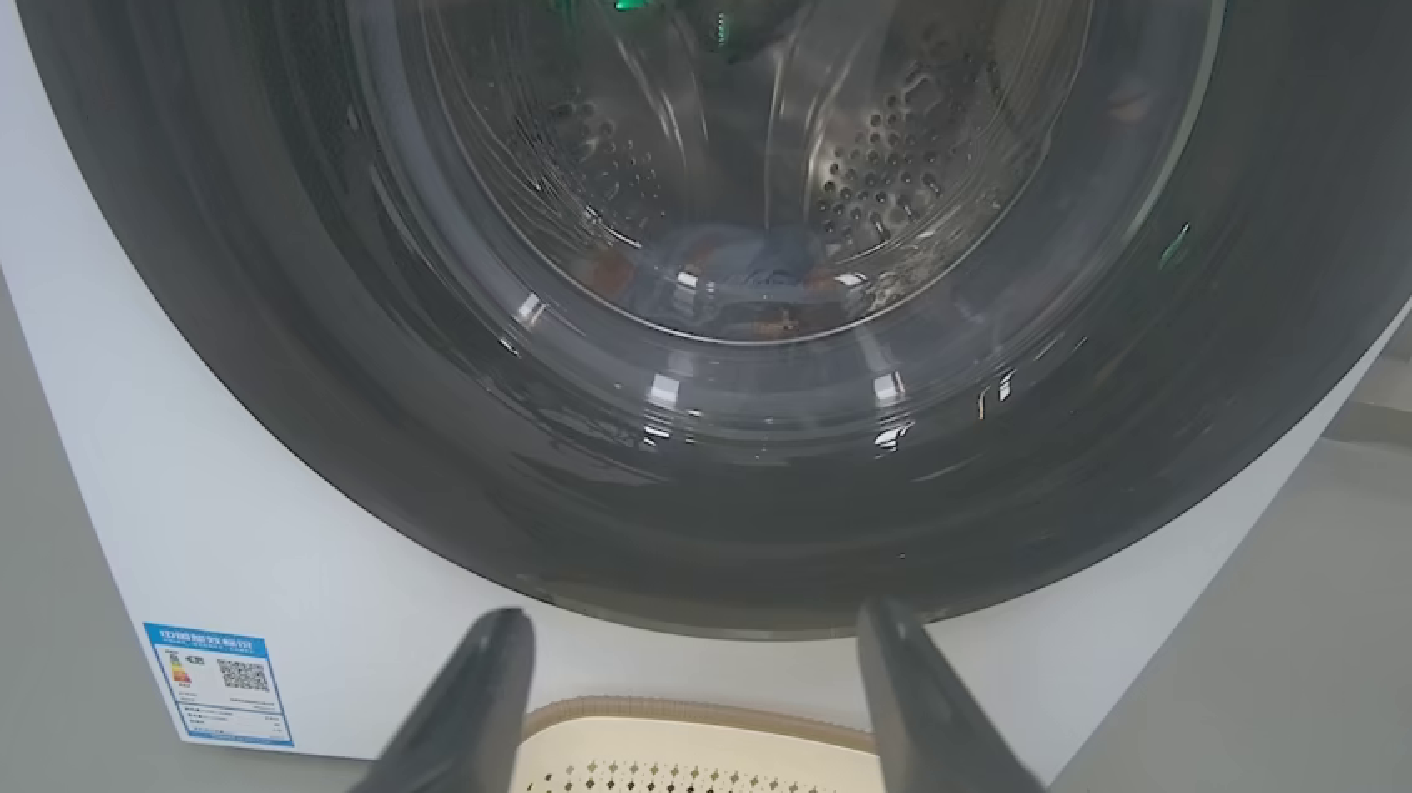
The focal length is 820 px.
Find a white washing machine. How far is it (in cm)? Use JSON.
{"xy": [893, 214], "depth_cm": 33.7}
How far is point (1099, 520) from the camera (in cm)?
34.5
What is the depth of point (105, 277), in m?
0.32
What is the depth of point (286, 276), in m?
0.29
